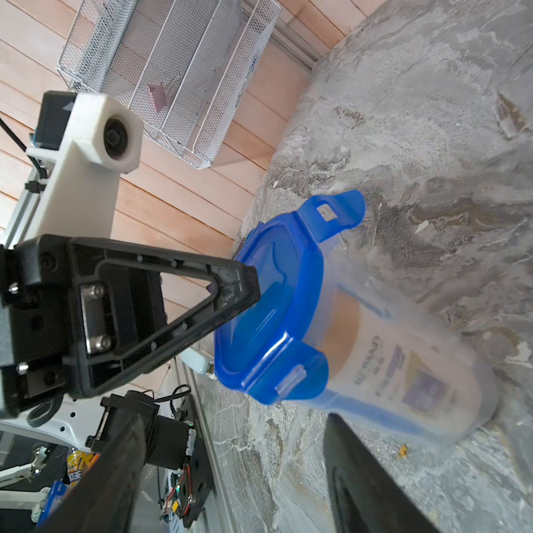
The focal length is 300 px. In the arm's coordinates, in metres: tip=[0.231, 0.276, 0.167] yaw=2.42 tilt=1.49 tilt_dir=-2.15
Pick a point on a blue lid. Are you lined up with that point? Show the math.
Blue lid: pixel (266, 363)
Spot straight below the gripper: (517, 526)
Offset right in the image ≈ 0.004 m
Offset up in the image ≈ 0.027 m
Image right, in the arm's axes = (cos(yaw), sin(yaw)) = (cos(2.42), sin(2.42)) = (-0.751, 0.661)
Image up, in the arm's axes = (-sin(yaw), cos(yaw)) = (-0.661, -0.751)
Move = offset right × image right + offset up × image up = 0.004 × (-0.751, 0.661) + 0.027 × (-0.661, -0.751) = (-0.021, -0.018) m
Goal = tip + move = (0.231, 0.276) + (-0.021, -0.018) = (0.210, 0.258) m
Distance to move = √((-0.021)² + (-0.018)²) = 0.028 m
Lined up (within 0.02 m)? 0.028 ≥ 0.02, so no
